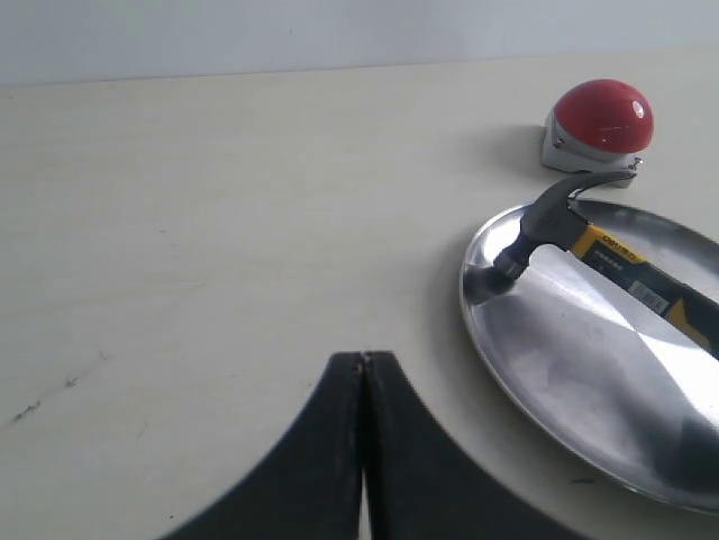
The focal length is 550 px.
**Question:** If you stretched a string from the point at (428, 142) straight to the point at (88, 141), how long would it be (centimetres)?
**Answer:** 30.8 centimetres

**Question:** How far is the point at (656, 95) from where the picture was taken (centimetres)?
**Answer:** 68.4 centimetres

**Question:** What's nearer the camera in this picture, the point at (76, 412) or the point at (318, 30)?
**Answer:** the point at (76, 412)

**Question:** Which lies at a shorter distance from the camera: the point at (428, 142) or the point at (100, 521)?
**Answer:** the point at (100, 521)

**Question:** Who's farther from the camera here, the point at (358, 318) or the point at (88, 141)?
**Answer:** the point at (88, 141)

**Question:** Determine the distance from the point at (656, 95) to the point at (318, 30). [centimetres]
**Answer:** 42.0 centimetres

